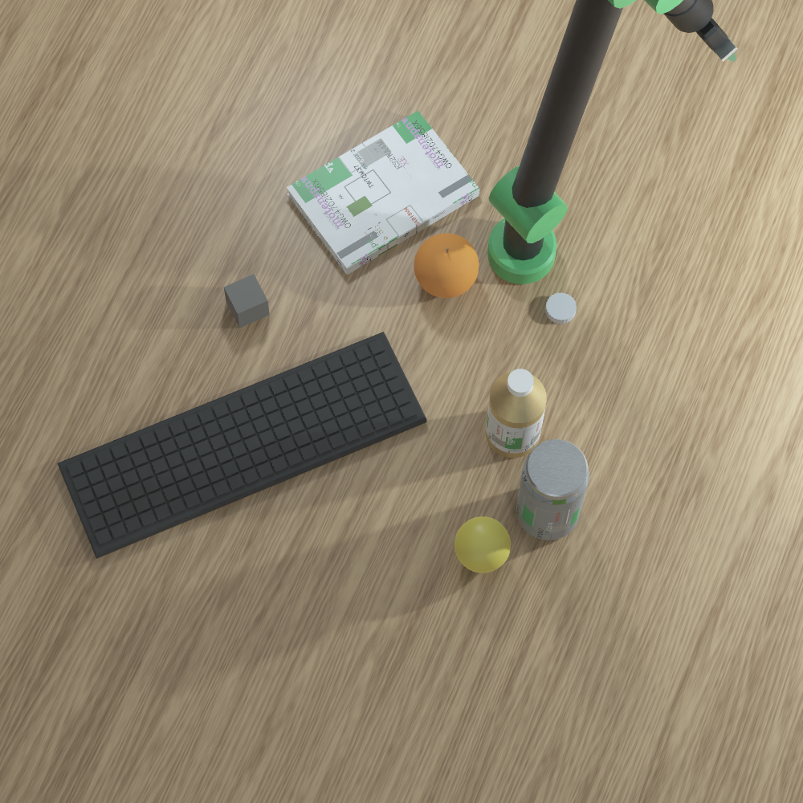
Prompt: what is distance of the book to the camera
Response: The depth is 8.6 feet.

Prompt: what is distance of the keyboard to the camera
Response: The depth is 8.1 feet.

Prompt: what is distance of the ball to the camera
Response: The depth is 7.8 feet.

